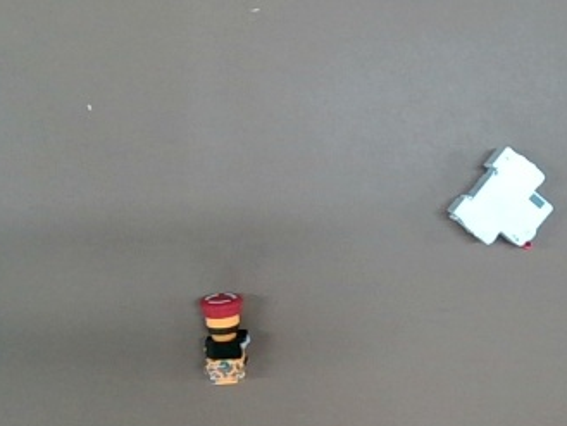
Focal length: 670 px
Prompt: Guess how far the surface at (x=342, y=373) is from the lens.
a. 502.0 cm
b. 249.0 cm
c. 123.5 cm
d. 61.3 cm
Response: d. 61.3 cm

Prompt: What distance separates the surface at (x=529, y=128) from the camera?
a. 83.4 cm
b. 58.4 cm
Response: b. 58.4 cm

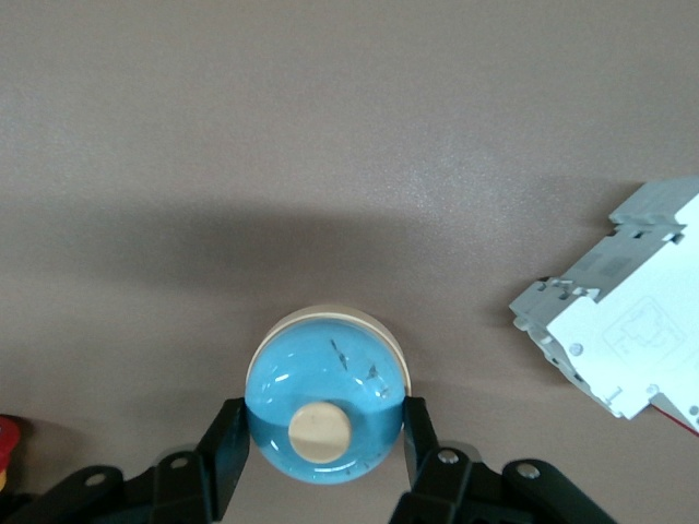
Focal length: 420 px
Prompt: Guess how far the surface at (x=452, y=328) is from the lens.
a. 7.7 cm
b. 36.1 cm
c. 16.7 cm
d. 3.6 cm
Response: c. 16.7 cm

Prompt: What distance separates the surface at (x=367, y=400) from the camera?
a. 24.7 cm
b. 13.5 cm
Response: b. 13.5 cm

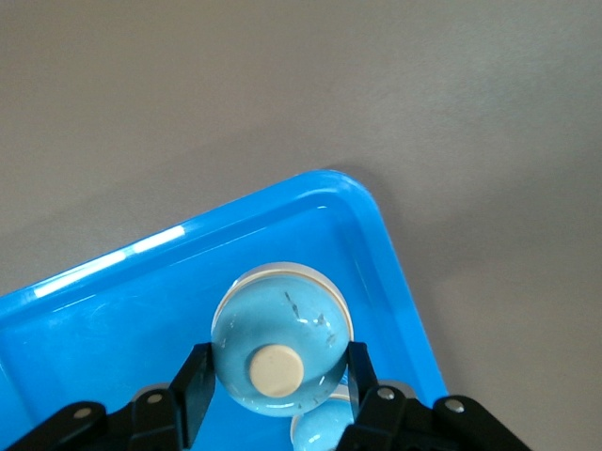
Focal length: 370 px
Prompt: Guess how far the surface at (x=282, y=58) is from the lens.
a. 39.0 cm
b. 24.5 cm
Response: b. 24.5 cm

Prompt: What distance separates the surface at (x=89, y=285) from the camera?
a. 52.7 cm
b. 24.0 cm
c. 11.0 cm
d. 115.6 cm
Response: b. 24.0 cm

